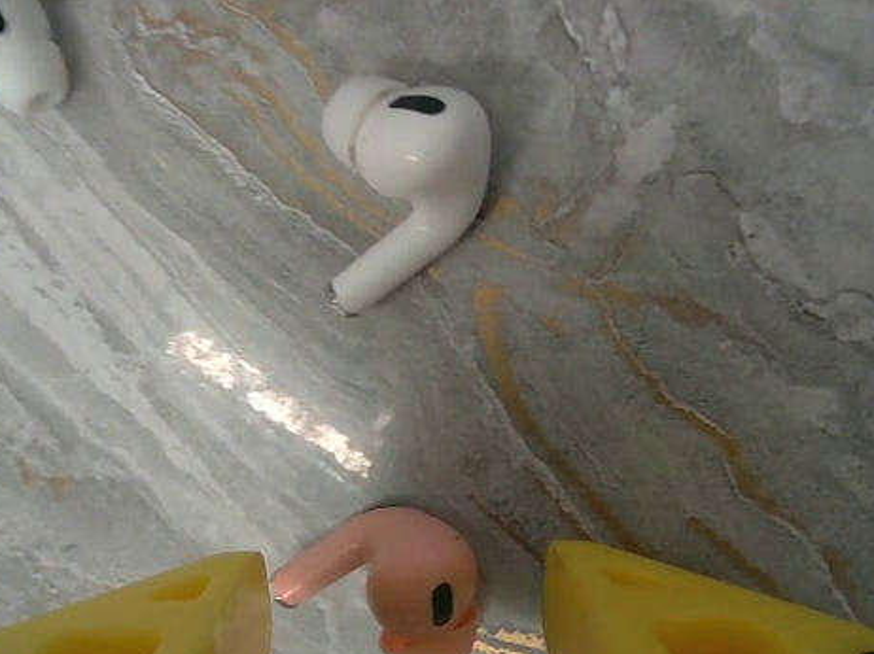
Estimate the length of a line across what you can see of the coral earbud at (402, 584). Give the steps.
Actual size ~ 2.6 cm
Endpoints: (319, 537), (476, 627)
Apparent size = sqrt((476 - 319)**2 + (627 - 537)**2) = 181 px
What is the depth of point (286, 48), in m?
0.10
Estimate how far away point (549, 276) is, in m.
0.10
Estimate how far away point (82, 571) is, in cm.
13.3
